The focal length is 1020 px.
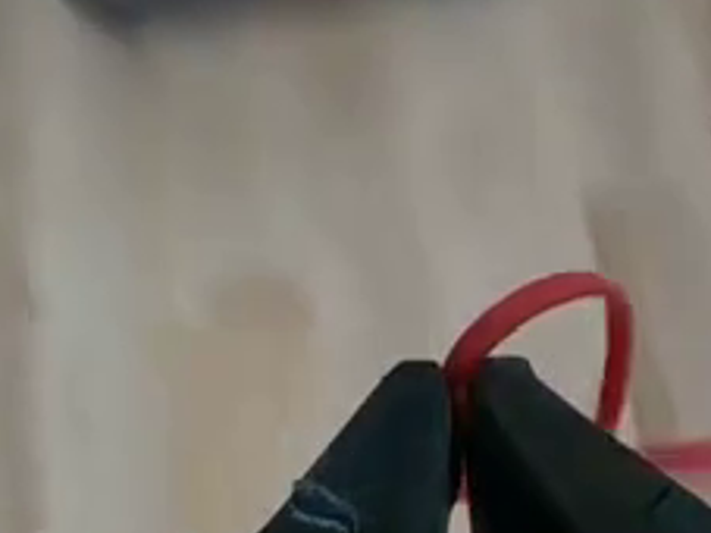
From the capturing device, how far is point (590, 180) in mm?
307

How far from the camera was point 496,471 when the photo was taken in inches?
3.42

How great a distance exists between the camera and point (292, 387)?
30.6cm

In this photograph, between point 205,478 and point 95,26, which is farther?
point 95,26

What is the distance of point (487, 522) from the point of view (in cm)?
9.1

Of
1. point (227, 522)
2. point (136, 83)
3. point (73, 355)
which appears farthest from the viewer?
point (136, 83)

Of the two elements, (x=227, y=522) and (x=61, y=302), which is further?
(x=61, y=302)

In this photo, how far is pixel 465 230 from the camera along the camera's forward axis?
0.310 m

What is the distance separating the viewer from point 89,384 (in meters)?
0.320

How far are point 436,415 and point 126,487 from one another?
0.775 ft

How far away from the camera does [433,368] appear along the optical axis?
4.03 inches

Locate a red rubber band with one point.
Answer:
(540, 321)

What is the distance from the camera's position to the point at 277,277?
0.318m

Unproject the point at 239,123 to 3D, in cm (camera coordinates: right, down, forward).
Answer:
(-3.8, -4.7, 33.7)

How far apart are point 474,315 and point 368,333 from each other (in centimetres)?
3.2

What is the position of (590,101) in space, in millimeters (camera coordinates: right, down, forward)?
(73, -51, 315)

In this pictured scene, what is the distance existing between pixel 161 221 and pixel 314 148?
55 mm

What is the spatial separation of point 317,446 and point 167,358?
5.6 cm
